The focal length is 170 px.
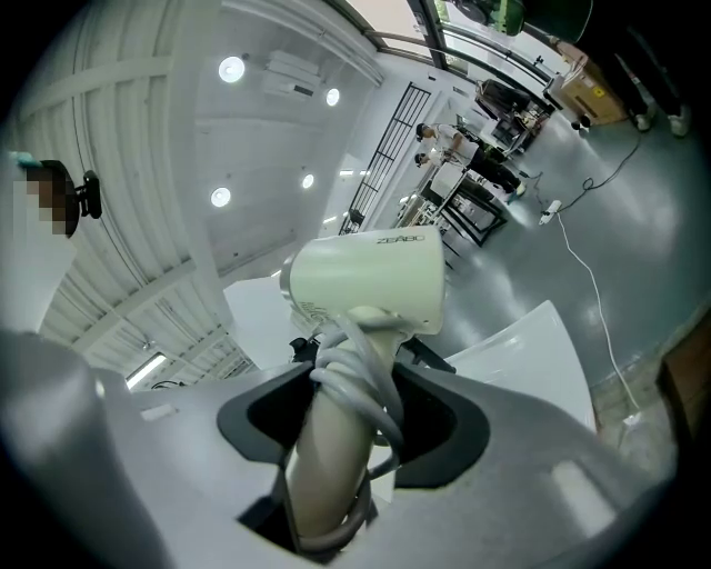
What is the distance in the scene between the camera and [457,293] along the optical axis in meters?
1.69

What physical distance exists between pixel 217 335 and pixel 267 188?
481.5 centimetres

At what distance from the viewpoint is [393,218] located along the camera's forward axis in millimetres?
6469

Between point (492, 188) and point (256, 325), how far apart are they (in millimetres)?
5528

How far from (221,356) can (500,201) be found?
6.71m

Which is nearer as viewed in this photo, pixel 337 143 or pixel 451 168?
pixel 451 168

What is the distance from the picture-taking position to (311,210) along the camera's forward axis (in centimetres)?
741.8

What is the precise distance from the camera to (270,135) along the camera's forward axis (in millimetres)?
3662

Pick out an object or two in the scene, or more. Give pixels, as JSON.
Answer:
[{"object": "grey cord", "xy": [358, 372]}, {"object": "cream plastic hair dryer", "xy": [367, 283]}]

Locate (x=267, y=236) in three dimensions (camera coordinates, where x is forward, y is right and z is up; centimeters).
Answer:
(643.2, -353.8, 185.5)

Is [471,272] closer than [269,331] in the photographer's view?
Yes

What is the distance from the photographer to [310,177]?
5.22 meters

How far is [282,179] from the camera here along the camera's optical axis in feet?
17.04

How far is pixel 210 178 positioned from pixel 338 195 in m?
5.30

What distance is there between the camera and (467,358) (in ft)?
1.19

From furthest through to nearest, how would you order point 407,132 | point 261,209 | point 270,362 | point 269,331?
point 261,209 > point 407,132 > point 269,331 > point 270,362

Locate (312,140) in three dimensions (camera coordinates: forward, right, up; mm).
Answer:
(4855, -1402, 4973)

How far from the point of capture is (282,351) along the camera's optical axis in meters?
3.07
